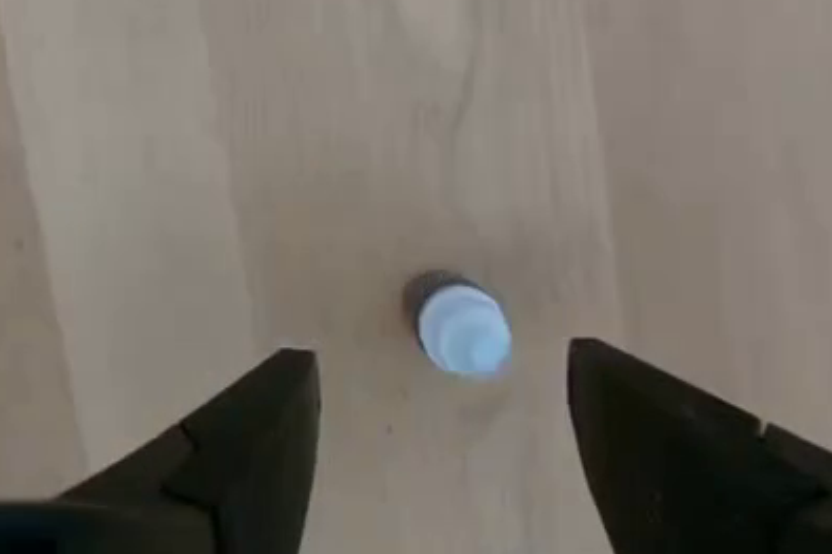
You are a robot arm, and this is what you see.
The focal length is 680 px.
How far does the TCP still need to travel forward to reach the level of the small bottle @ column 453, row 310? approximately 0.022m
